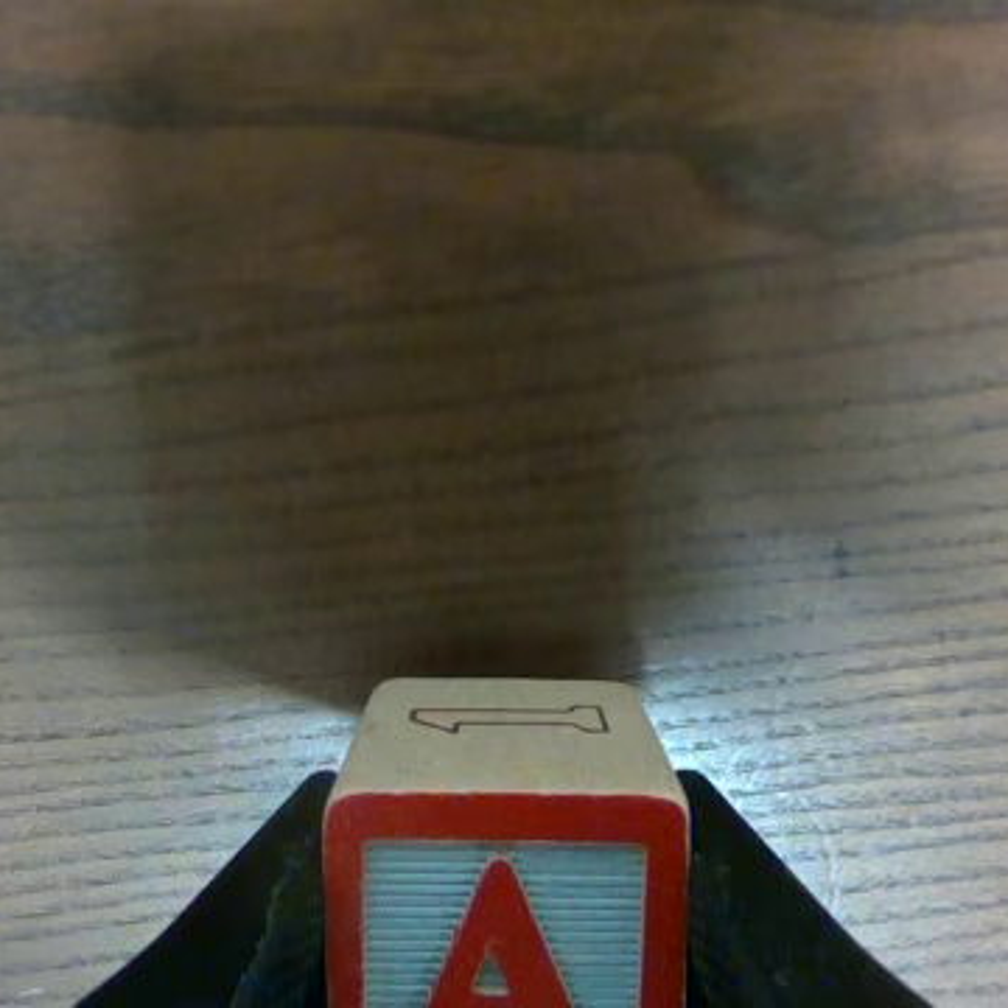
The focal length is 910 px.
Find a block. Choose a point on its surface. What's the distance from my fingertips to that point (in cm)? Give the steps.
Where the fingertips would meet: pixel (482, 826), depth ≈ 9.5 cm
Block: pixel (505, 821), depth ≈ 7.0 cm
Forward = object depth - fingertip depth = 7.0 - 9.5 = -2.5 cm
Right of the fingertips ≈ 0.2 cm
Down from the fingertips ≈ -0.9 cm
Straight-line distance = √(forward² + right² + down²) = √((-2.5)² + 0.2² + (-0.9)²) = 2.7 cm
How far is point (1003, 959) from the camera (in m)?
0.123
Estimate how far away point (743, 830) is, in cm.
8.0
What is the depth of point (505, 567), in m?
0.106
